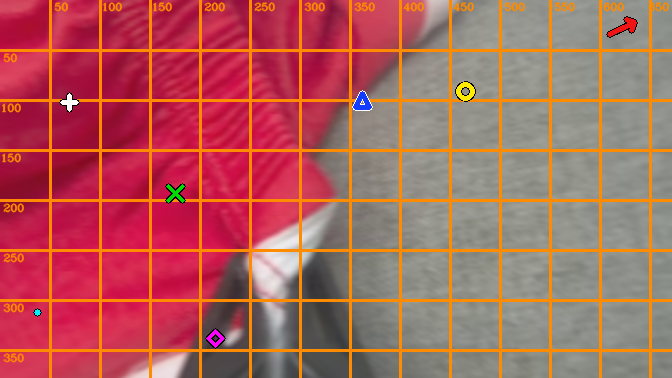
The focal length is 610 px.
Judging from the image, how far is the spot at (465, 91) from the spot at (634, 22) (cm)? 2.9
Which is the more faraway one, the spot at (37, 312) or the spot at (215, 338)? spot at (37, 312)
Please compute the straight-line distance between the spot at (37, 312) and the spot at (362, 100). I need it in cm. 7.3
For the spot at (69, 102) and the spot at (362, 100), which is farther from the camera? spot at (362, 100)
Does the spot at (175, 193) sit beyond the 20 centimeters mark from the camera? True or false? false
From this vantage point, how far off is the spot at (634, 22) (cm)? 10.8
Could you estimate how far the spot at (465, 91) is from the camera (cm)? 11.4
